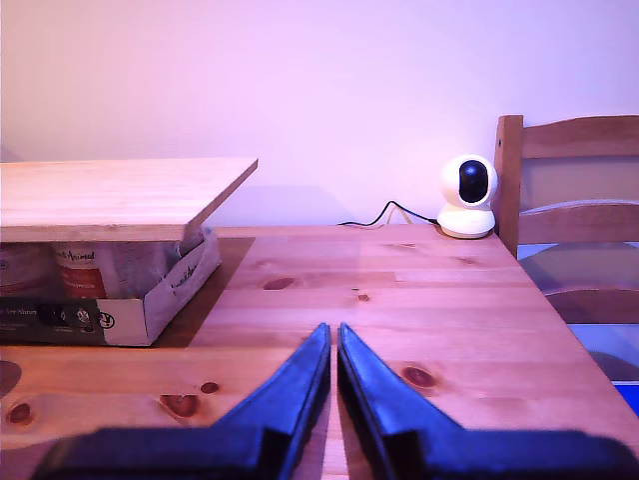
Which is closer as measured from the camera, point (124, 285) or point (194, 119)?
point (124, 285)

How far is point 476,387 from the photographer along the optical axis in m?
0.404

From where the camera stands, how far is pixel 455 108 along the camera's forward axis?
2.292 feet

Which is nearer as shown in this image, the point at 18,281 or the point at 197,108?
the point at 18,281

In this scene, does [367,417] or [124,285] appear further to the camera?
[124,285]

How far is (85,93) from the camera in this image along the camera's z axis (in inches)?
27.45

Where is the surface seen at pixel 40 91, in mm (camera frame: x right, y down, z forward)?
(-435, -227, 697)

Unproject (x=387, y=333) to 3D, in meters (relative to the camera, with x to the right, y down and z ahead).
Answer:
(0.067, 0.101, 0.487)

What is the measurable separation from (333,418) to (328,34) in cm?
53.1

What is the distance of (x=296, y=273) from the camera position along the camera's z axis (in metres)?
0.638

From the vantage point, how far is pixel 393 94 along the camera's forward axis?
69.2 centimetres

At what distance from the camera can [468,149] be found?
0.722 metres

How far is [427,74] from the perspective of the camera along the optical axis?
680 millimetres

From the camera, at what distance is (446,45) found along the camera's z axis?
0.664 meters

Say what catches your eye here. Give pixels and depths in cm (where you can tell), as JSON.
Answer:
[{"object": "chair", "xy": [569, 221]}, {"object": "cardboard box", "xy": [151, 294], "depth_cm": 46.8}]

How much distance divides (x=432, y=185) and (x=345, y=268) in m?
0.218

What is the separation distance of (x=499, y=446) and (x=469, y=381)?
0.387 m

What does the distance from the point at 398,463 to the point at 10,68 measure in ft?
2.757
